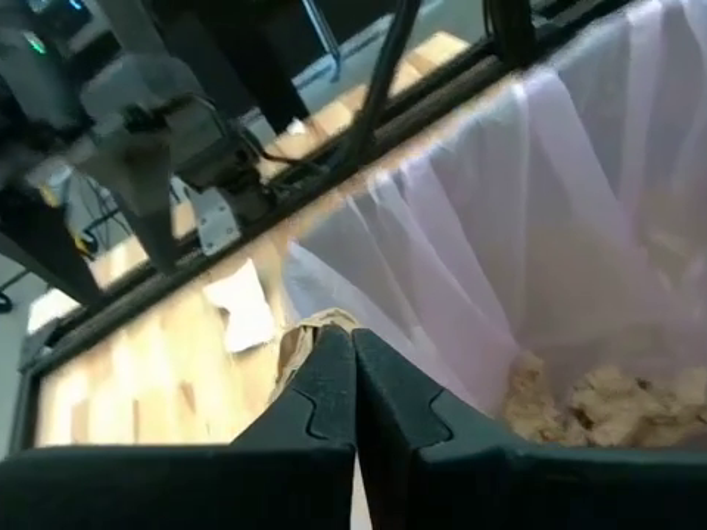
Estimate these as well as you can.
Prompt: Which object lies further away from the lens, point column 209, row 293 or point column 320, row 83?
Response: Point column 320, row 83.

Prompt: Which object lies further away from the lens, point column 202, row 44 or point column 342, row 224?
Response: Point column 202, row 44.

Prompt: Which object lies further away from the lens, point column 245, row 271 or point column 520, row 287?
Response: Point column 245, row 271.

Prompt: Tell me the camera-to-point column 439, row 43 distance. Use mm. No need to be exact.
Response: About 685 mm.

